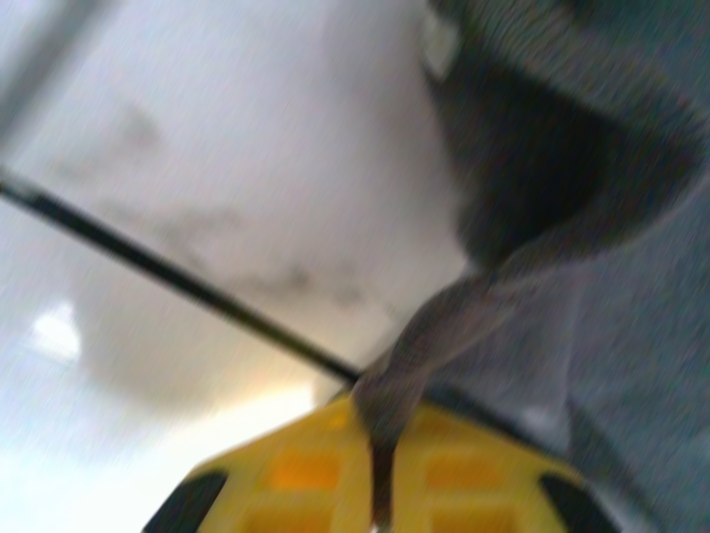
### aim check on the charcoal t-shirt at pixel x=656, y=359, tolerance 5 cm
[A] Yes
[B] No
[B]

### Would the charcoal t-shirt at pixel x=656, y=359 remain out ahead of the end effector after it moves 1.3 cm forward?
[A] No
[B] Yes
[B]

